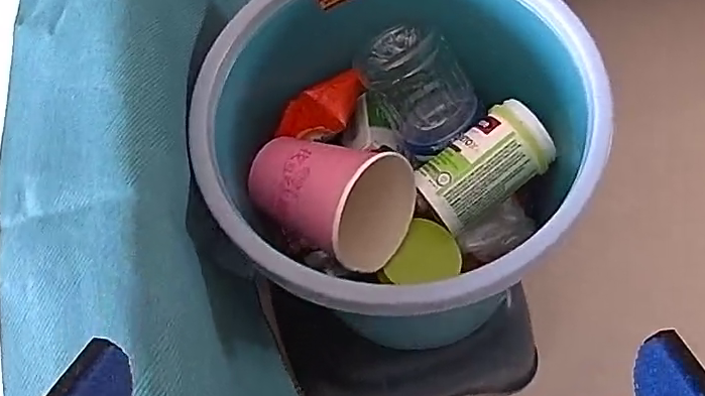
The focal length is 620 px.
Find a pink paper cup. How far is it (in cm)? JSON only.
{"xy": [312, 190], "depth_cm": 33.9}
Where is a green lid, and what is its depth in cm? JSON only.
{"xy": [423, 251], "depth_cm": 38.2}
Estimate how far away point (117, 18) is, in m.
0.300
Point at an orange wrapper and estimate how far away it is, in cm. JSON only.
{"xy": [322, 105], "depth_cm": 43.0}
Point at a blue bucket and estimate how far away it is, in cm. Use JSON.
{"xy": [231, 44], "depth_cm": 35.3}
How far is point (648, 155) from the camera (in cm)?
75.9
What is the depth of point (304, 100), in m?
0.427
